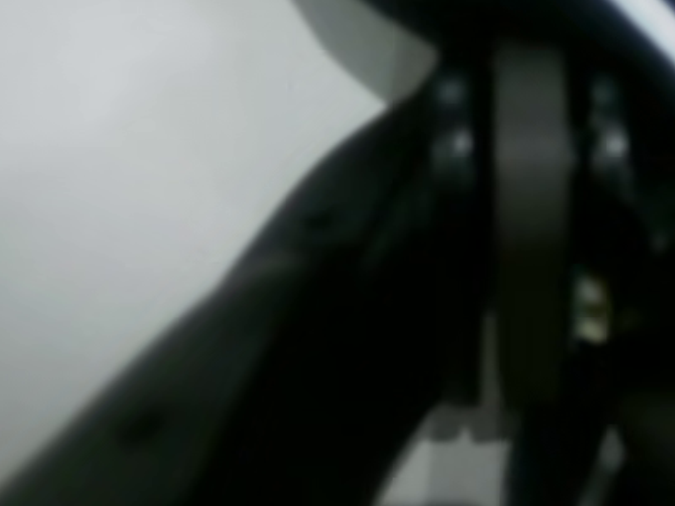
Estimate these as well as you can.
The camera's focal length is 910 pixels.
<question>How far away does the point at (141, 0) sit from the point where this was shot? (in metres)</question>
<answer>0.141 m</answer>
<question>Estimate the distance between the camera and the point at (9, 35). (in metres)</question>
<answer>0.144 m</answer>
<question>Depth estimate for the point at (9, 171), please. (in metres)</question>
<answer>0.145 m</answer>
<question>Report the depth value at the point at (461, 111). (in metres)</question>
<answer>0.098 m</answer>
